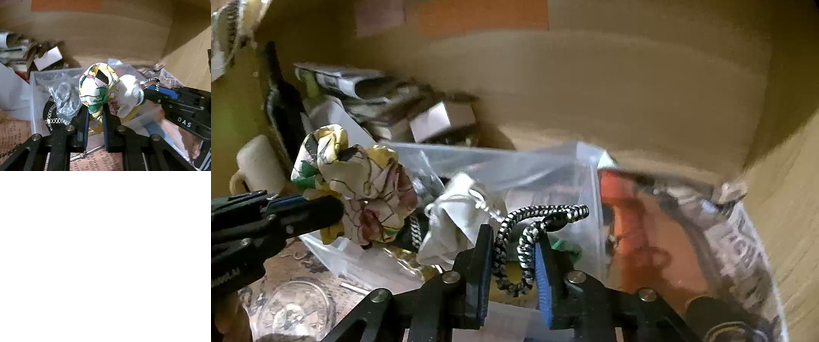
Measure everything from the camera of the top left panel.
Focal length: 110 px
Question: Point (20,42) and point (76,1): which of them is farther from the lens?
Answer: Point (76,1)

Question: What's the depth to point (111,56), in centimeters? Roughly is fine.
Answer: Approximately 39 cm

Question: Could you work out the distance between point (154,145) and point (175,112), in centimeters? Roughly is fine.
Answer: Approximately 9 cm

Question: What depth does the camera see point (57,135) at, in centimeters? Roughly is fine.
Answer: Approximately 7 cm

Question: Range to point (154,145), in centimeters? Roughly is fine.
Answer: Approximately 6 cm

